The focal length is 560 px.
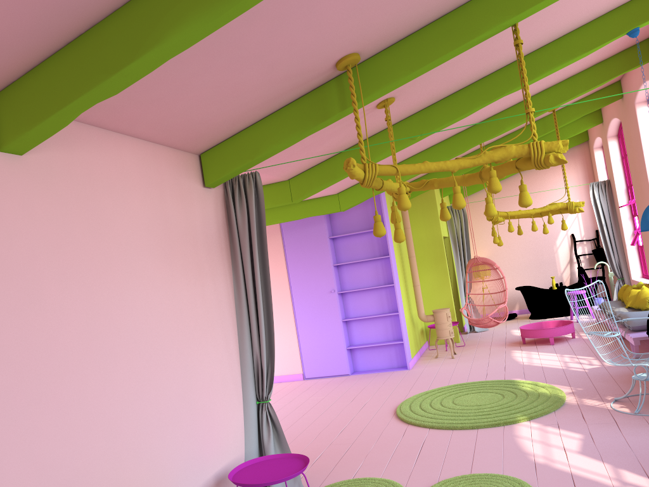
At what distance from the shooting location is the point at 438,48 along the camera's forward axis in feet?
13.5

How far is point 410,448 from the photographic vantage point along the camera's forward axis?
5.39m

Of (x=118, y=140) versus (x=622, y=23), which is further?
(x=622, y=23)

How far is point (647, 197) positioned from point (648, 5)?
4.08 meters

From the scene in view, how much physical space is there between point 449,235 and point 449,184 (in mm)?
7635

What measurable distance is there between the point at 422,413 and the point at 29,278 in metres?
4.60

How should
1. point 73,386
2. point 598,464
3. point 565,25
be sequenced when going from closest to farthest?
point 73,386, point 598,464, point 565,25

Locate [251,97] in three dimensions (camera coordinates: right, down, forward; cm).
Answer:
(-53, -111, 410)

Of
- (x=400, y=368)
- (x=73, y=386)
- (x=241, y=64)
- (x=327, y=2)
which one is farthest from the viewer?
(x=400, y=368)

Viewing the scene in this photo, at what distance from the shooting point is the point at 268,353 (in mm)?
5001

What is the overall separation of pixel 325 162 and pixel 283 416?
3.35 metres

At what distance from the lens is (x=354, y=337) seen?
9614 mm

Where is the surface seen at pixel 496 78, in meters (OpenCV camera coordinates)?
(1.81, -1.81, 5.92)

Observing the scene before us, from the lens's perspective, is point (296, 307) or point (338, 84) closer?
point (338, 84)

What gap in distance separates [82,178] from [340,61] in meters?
1.96

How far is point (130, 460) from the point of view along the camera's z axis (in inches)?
133

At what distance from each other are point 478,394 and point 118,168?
4930 mm

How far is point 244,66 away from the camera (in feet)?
11.9

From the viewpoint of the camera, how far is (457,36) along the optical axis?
160 inches

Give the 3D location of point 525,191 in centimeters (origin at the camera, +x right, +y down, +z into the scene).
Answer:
(150, -44, 419)

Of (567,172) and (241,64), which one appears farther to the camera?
(567,172)

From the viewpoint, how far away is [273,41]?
3463 mm

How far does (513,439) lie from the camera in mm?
5163
